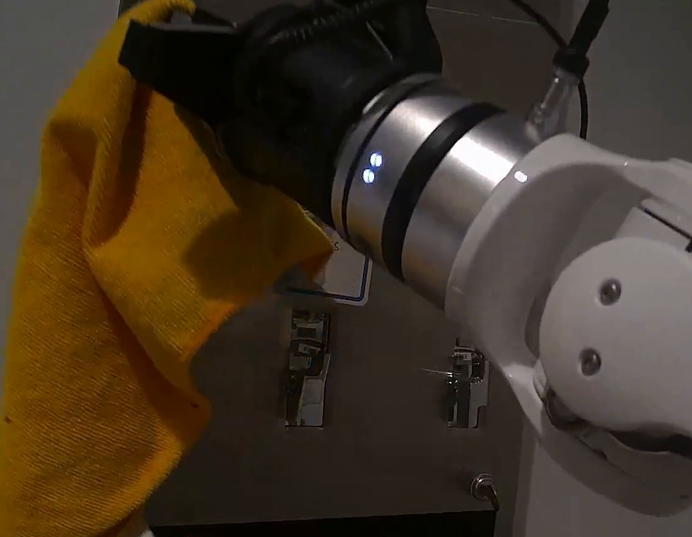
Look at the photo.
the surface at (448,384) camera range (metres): 0.435
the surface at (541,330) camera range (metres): 0.172
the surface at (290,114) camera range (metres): 0.236
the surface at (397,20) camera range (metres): 0.240
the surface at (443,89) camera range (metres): 0.219
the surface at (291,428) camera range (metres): 0.400
